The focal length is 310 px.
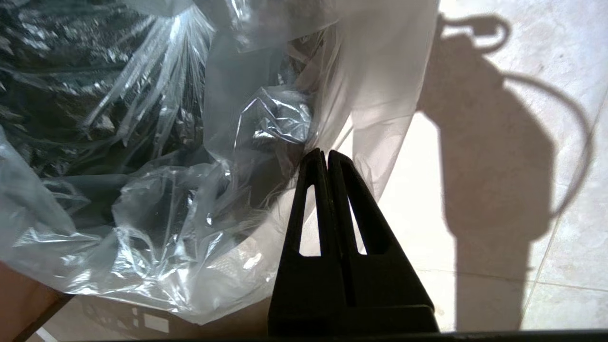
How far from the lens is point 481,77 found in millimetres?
325

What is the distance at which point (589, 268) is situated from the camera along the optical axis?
39.3 cm

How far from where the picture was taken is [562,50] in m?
0.29

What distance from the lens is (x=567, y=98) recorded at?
31.3cm

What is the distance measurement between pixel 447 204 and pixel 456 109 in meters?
0.13

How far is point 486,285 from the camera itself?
447 millimetres

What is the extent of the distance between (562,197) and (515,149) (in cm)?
8.7

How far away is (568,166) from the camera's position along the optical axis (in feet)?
1.13

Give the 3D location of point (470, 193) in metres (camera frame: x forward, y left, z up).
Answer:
(0.389, -0.213, -0.027)

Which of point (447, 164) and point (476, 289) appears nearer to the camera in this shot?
point (447, 164)

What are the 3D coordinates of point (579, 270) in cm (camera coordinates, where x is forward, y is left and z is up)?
(39.8, -36.4, -12.9)

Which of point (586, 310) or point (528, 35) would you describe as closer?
point (528, 35)

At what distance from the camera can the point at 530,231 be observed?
0.39 metres

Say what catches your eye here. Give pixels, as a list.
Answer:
- new bag (375, 94)

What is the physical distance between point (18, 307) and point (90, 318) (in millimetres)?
198

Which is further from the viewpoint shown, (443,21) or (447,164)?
(447,164)

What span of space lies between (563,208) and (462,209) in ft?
0.36

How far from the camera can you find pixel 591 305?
41.8 centimetres
